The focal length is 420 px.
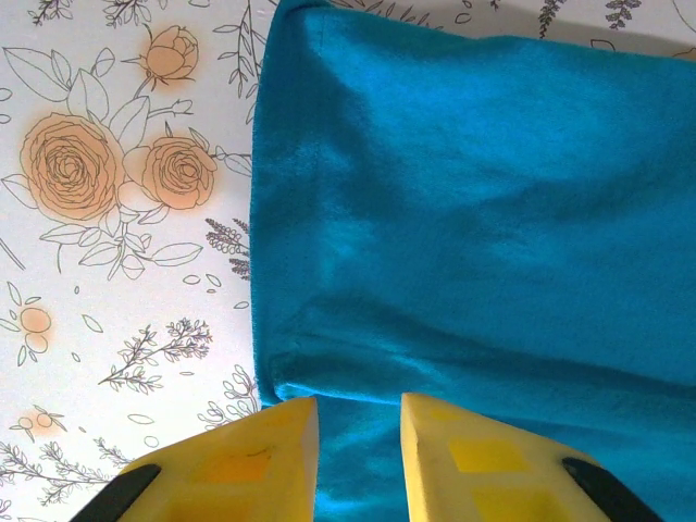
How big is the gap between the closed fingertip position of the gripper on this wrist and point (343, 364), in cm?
6.1

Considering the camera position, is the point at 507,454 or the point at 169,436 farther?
the point at 169,436

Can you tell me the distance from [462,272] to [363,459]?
0.083 m

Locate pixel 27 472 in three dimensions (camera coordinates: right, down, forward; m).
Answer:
(-0.146, 0.095, 0.189)

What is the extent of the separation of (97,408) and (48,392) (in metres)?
0.022

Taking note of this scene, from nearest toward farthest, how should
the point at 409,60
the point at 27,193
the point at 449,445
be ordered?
the point at 449,445
the point at 409,60
the point at 27,193

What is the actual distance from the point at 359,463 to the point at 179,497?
0.120 m

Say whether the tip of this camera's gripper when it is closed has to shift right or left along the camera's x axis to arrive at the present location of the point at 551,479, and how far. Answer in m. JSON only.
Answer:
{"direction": "right", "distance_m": 0.026}

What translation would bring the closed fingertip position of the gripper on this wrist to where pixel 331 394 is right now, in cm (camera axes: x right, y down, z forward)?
(-0.9, 1.4, 6.1)

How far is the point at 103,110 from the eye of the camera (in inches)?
5.91

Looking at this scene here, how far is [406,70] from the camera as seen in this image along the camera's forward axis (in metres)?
0.131

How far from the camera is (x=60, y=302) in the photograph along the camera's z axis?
16.9cm

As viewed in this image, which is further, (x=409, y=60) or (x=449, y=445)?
(x=409, y=60)

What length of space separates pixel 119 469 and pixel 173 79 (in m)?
0.165

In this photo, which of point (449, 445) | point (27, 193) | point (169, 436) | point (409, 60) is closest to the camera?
point (449, 445)

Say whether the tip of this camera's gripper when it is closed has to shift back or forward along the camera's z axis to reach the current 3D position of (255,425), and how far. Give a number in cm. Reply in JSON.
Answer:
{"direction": "back", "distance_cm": 1.7}

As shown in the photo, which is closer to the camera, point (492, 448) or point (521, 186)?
point (492, 448)

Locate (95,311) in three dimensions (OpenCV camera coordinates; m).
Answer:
(-0.103, 0.020, 0.169)

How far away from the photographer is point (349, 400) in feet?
0.522

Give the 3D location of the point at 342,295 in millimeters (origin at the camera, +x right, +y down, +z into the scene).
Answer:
(-3, 12, 153)

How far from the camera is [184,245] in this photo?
16.0 cm

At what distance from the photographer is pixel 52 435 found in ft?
0.603

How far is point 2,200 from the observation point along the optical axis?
0.161 m

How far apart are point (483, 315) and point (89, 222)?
0.496ft

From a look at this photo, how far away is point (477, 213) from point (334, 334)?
0.066m

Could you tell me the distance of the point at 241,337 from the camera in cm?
16.7

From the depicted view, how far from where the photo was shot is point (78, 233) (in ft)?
0.530
